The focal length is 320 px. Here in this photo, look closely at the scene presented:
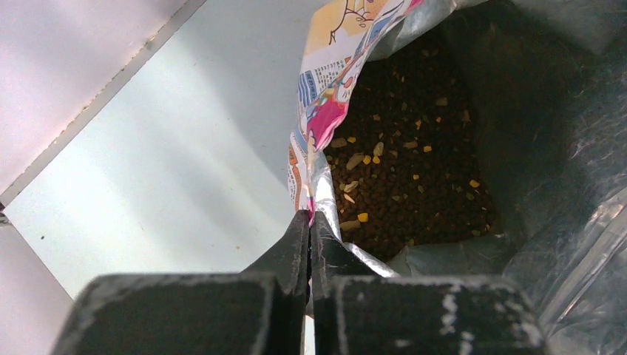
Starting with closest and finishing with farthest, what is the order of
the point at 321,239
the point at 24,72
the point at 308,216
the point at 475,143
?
1. the point at 321,239
2. the point at 308,216
3. the point at 475,143
4. the point at 24,72

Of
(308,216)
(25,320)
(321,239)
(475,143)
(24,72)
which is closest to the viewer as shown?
(321,239)

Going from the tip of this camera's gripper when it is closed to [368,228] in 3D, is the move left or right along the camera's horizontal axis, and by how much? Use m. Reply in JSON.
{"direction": "right", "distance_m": 0.060}

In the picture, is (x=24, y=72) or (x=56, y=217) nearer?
(x=24, y=72)

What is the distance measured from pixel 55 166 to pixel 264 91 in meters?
0.349

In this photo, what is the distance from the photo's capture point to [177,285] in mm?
33

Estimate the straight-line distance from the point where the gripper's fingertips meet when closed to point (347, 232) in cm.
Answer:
20.4

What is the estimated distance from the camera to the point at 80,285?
484mm

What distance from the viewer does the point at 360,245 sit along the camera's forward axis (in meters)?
0.341

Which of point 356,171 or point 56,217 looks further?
point 56,217

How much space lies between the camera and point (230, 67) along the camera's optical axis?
0.446 m

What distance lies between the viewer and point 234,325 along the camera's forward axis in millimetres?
31

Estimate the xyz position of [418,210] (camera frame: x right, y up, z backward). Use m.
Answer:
(0.111, -0.035, -0.343)

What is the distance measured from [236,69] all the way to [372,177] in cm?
24.8

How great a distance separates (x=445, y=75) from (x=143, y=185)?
430 mm

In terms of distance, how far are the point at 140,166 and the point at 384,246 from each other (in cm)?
36.7

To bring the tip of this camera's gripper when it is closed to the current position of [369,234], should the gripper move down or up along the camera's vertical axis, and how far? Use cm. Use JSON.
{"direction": "down", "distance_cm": 4.3}

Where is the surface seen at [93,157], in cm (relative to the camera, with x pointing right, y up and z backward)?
(-33.6, 3.2, -47.6)

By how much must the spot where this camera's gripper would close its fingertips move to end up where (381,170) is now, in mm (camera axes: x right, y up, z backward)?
(75, 26, -205)

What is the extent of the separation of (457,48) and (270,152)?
0.847 feet

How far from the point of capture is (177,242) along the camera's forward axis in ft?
1.516

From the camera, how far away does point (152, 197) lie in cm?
46.5

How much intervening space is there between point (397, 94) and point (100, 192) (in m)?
0.448

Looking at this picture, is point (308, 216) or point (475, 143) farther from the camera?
point (475, 143)

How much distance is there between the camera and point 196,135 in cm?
45.5

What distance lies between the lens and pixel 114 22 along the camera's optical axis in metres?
0.409

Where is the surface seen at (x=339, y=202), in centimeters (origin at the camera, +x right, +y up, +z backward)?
(2.6, -2.6, -35.1)
